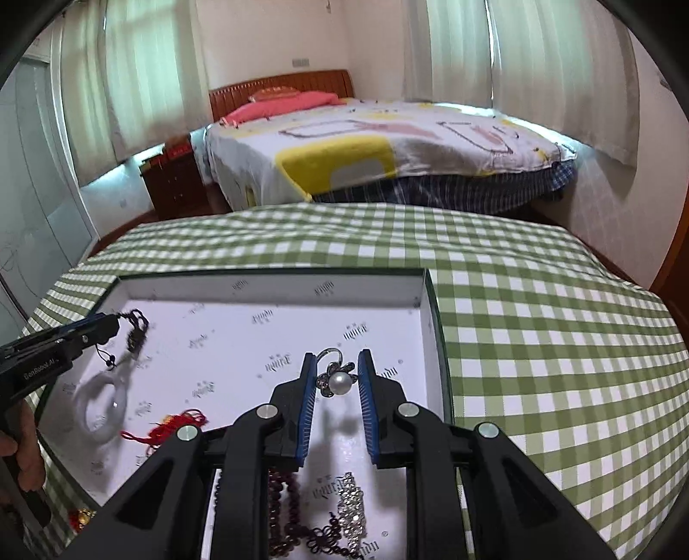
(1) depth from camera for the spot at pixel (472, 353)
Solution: Estimated at 167 mm.
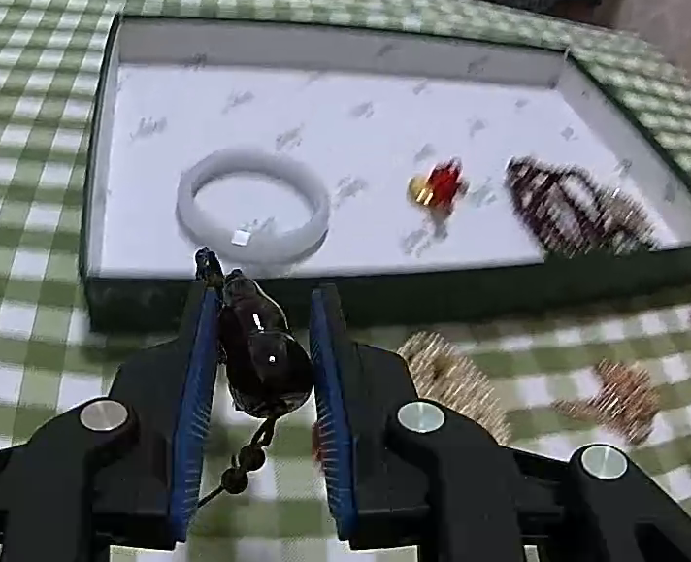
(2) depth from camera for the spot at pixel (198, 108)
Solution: Estimated at 318 mm.
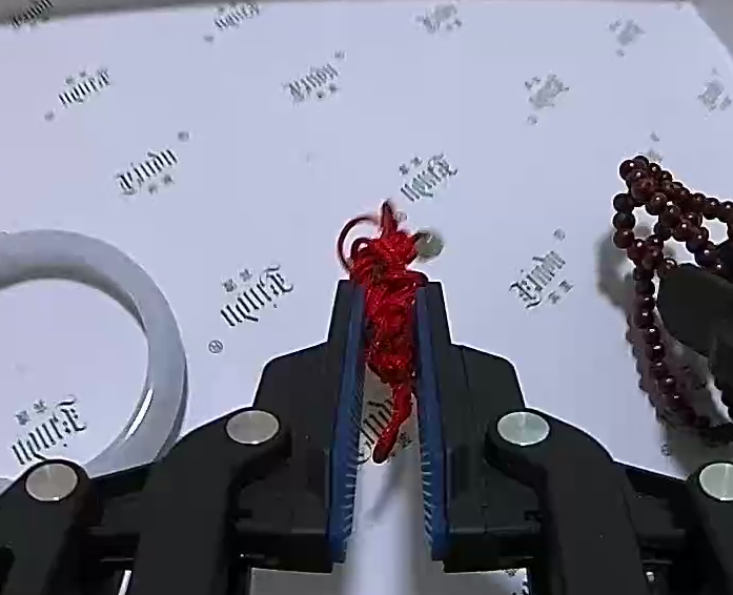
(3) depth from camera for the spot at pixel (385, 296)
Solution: Estimated at 131 mm.
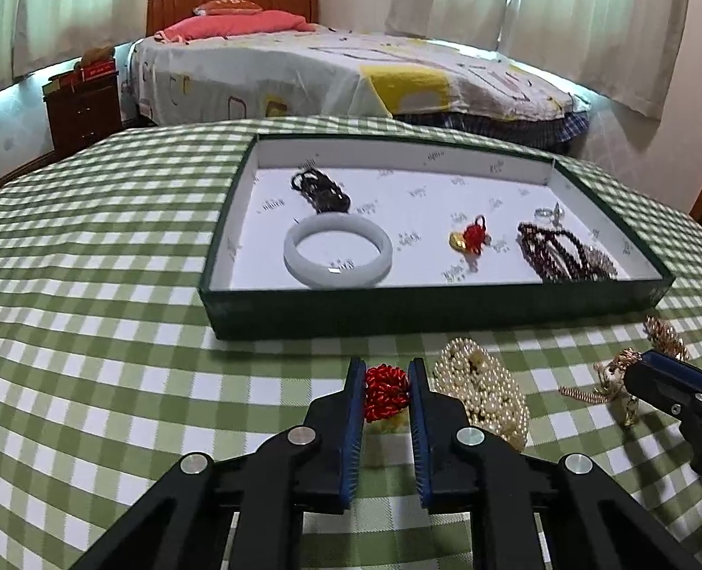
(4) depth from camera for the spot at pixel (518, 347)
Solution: Estimated at 182 mm.
